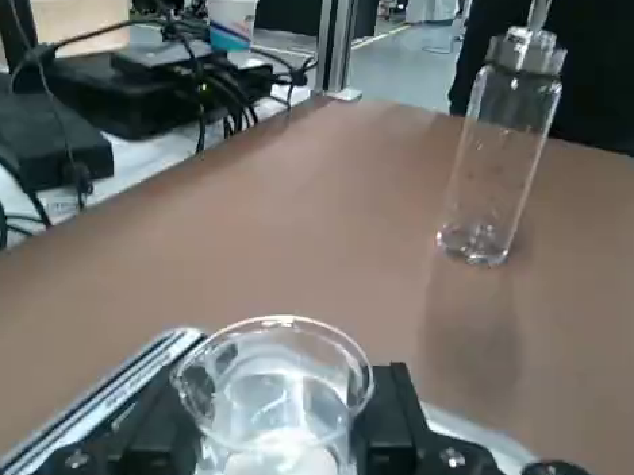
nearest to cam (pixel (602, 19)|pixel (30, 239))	pixel (30, 239)
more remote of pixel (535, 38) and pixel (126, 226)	pixel (126, 226)
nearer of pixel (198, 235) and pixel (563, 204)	pixel (198, 235)
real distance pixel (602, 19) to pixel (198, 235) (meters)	0.596
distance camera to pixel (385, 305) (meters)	0.357
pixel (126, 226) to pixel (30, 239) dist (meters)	0.068
